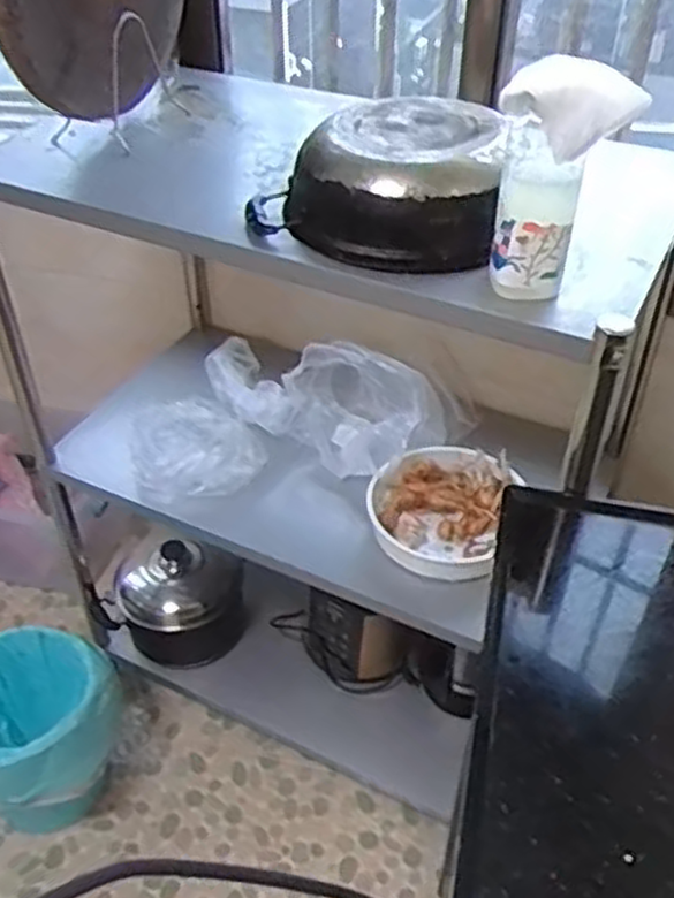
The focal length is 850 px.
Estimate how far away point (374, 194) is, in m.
0.800
